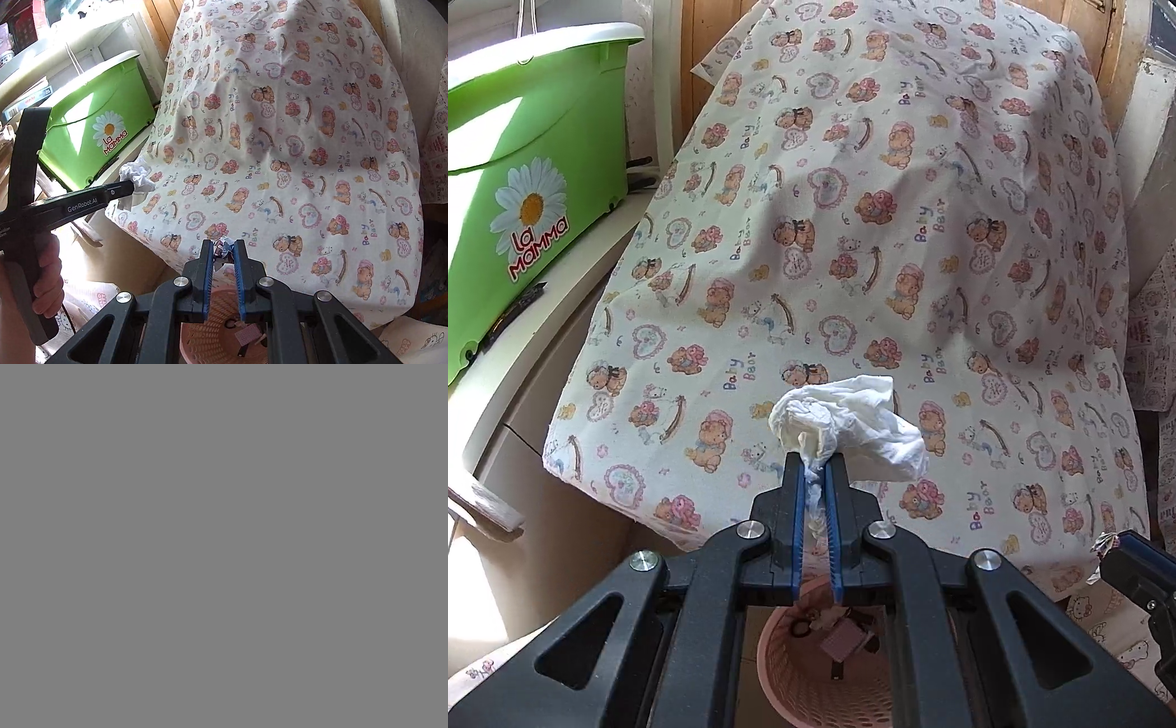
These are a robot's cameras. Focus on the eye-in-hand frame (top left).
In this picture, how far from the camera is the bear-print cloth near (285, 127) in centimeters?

29.2 centimetres.

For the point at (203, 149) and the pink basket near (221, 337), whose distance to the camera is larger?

The pink basket near (221, 337).

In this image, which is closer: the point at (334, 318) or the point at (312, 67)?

The point at (334, 318).

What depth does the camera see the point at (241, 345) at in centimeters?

40.1 centimetres.

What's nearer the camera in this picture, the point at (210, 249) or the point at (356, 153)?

The point at (210, 249).

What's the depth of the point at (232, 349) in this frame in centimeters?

41.2 centimetres.

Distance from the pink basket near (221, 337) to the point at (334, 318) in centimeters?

59.5 centimetres.

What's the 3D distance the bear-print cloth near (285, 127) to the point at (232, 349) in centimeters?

62.0 centimetres.

